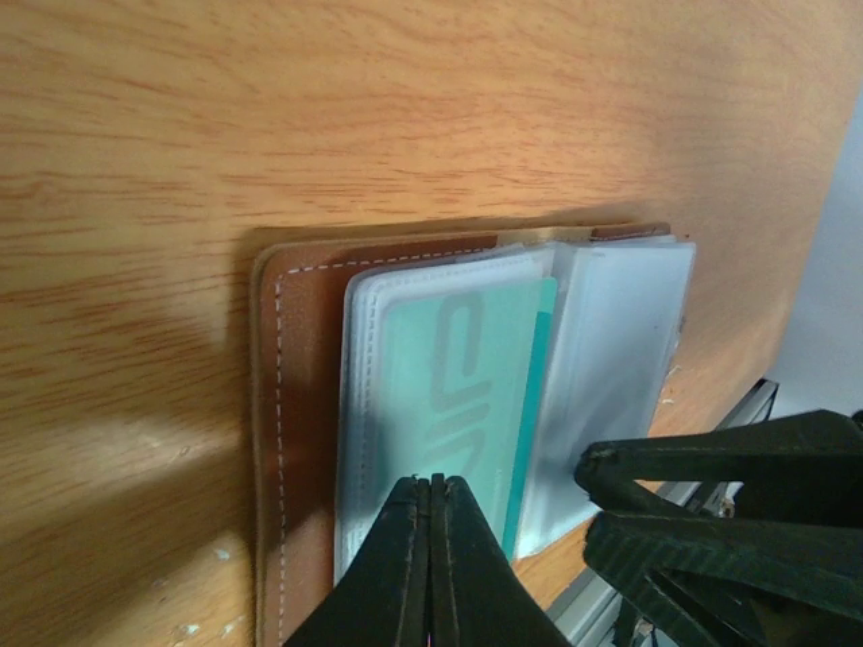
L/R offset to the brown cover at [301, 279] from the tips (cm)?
Left: 2.0 cm
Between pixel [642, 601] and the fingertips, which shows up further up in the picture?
The fingertips
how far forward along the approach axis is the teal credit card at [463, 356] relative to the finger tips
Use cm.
2.1 cm
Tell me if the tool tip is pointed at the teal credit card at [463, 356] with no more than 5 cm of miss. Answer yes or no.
Yes
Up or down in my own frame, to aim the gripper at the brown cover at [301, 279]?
Up
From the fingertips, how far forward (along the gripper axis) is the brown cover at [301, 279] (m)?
0.005 m
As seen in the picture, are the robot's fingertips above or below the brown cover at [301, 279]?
Below
